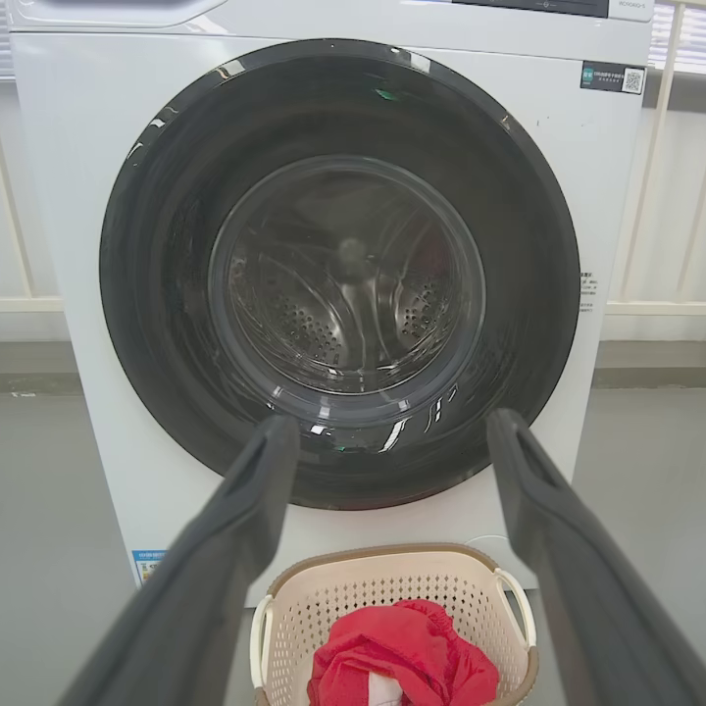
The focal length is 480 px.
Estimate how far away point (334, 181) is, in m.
0.502
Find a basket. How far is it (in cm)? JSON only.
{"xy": [332, 584], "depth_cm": 64.3}
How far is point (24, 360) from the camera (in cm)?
143.3
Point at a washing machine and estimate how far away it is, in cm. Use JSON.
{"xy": [332, 168], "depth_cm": 48.5}
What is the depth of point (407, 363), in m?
0.607
